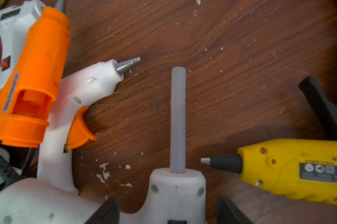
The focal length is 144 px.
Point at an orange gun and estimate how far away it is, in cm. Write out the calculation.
Location: (32, 84)
Edge pixels: (6, 145), (55, 8)
Size in pixels = √((55 − 6)² + (145 − 8)²) = 145 px
Actual size ≈ 10.8 cm
Depth = focal length × actual size ÷ size in pixels = 144 × 10.8 ÷ 145 = 10.7 cm
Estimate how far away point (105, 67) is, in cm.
13.7
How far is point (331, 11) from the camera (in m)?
0.12
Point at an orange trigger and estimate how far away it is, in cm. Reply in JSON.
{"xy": [79, 133], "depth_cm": 14.2}
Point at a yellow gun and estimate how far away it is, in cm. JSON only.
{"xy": [306, 171], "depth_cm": 8.8}
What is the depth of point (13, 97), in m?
0.10
